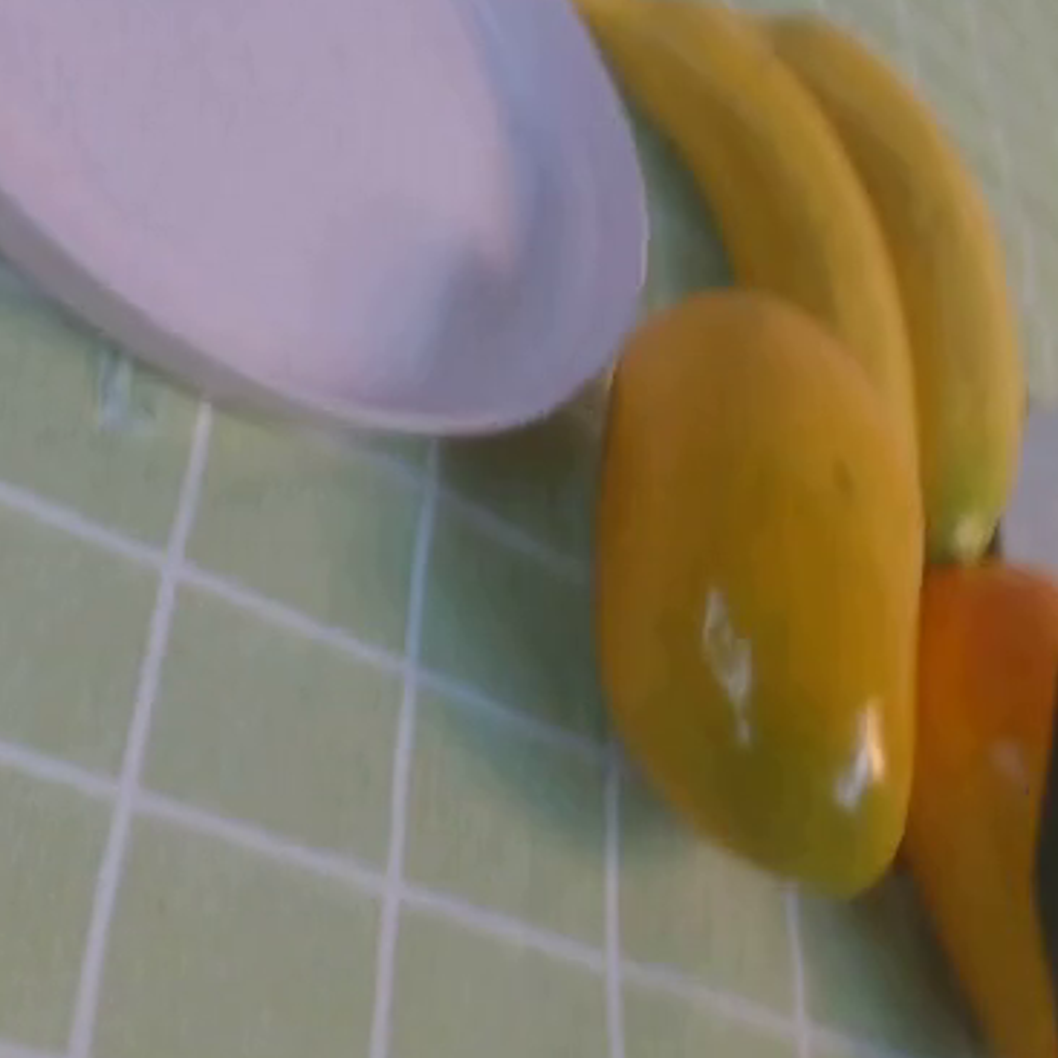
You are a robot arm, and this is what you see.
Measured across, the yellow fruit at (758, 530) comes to 5.7 cm.
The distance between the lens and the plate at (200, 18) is 34.4 cm.
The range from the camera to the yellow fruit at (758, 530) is 30.4 cm.
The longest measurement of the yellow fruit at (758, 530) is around 11.0 cm.
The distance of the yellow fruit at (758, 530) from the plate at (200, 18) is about 14.9 cm.
